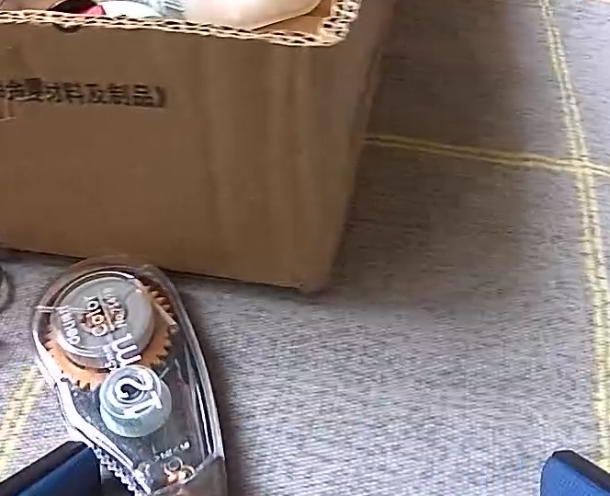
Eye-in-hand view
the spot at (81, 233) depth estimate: 17.8 centimeters
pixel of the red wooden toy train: not in this picture
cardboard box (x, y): (53, 122)
